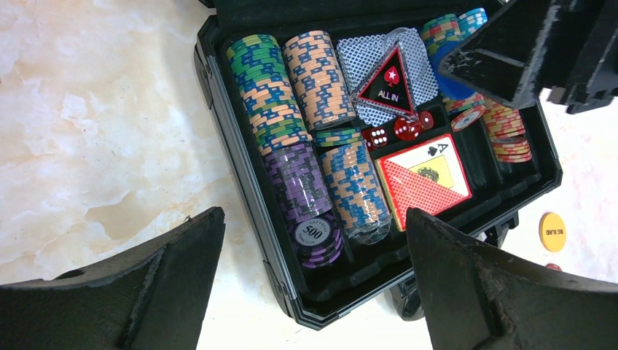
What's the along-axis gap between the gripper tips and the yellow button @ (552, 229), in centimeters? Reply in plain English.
Along where the gripper points, the separation between its tips and the yellow button @ (552, 229) is 11.8 cm.

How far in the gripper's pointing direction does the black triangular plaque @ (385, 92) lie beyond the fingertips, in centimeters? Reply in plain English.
Depth-wise, along the approach, the black triangular plaque @ (385, 92) lies in front of the fingers by 14.2 cm.

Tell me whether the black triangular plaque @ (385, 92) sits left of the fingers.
No

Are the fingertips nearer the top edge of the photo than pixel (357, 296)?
Yes.

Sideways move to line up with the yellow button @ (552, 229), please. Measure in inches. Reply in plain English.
Measured sideways from the fingers, the position of the yellow button @ (552, 229) is 11.7 in right.

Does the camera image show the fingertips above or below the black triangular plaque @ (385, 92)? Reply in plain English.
The fingertips appear below the black triangular plaque @ (385, 92) in the camera image.

